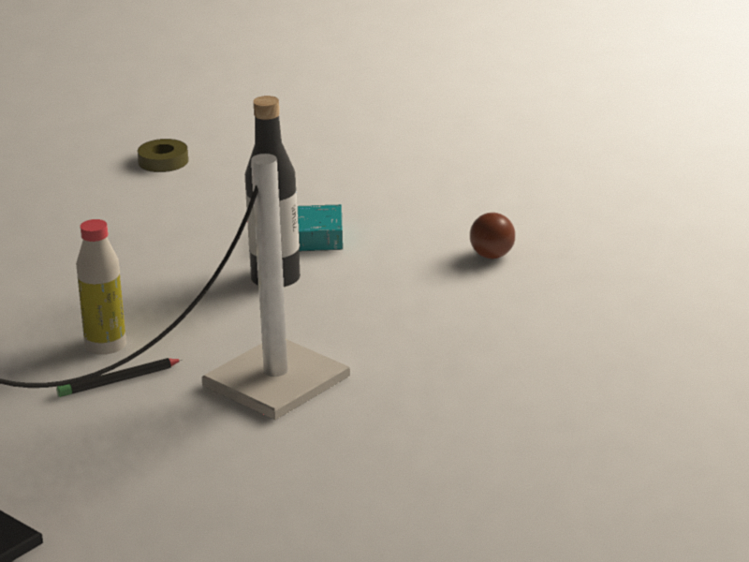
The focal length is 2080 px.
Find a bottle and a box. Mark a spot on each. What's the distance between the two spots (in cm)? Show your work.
Bottle: at (99, 290), depth ~ 232.1 cm
Box: at (320, 228), depth ~ 256.5 cm
Offset in the image plane ~ 25.3 cm
Depth offset = 256.5 - 232.1 = 24.4 cm
Straight-line distance = sqrt(offset in the image plane**2 + depth offset**2) = sqrt(25.3**2 + 24.4**2) = 35.1 cm
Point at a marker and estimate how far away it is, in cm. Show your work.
Position in the image: (117, 377)
Opposite edges: (57, 392), (181, 359)
Apparent size = sqrt((181 - 57)**2 + (392 - 359)**2) = 128 px
Physical size ~ 14.6 cm
Depth = focal length * physical size / apparent size = 2080 * 14.6 / 128 = 237.2 cm
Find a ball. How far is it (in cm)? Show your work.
Position in the image: (492, 235)
Opposite edges: (469, 235), (515, 235)
Apparent size = 515 - 469 = 46 px
Physical size ~ 5.6 cm
Depth = focal length * physical size / apparent size = 2080 * 5.6 / 46 = 253.2 cm
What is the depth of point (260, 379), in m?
2.273
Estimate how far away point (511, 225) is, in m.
2.522
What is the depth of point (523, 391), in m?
2.266
